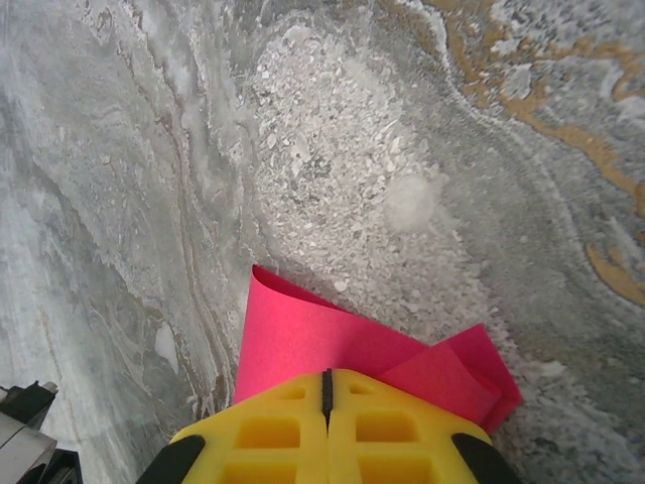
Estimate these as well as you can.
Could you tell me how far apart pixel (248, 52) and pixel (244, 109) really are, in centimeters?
~1.6 centimeters
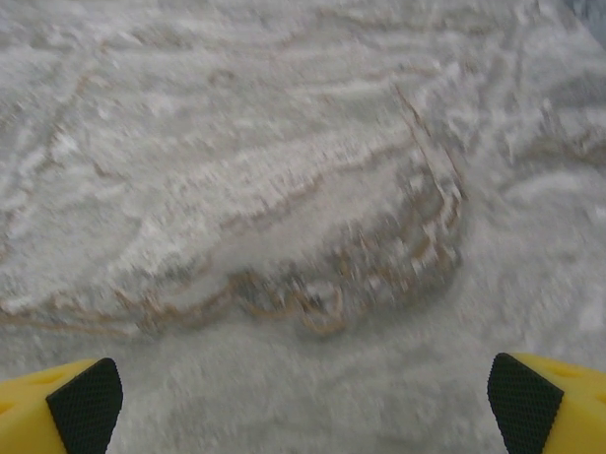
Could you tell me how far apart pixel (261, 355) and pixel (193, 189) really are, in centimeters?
~8.2 centimeters
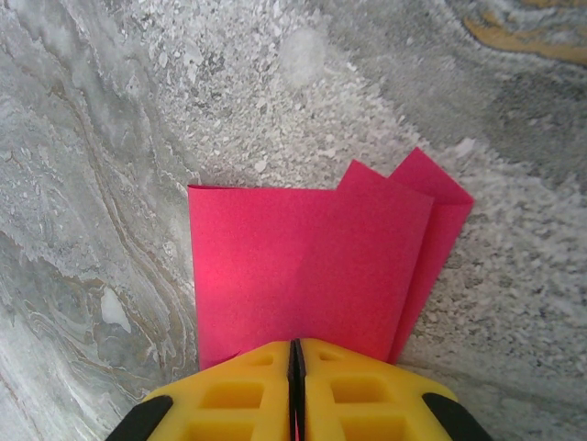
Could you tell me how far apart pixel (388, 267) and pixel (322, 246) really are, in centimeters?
~1.6 centimeters
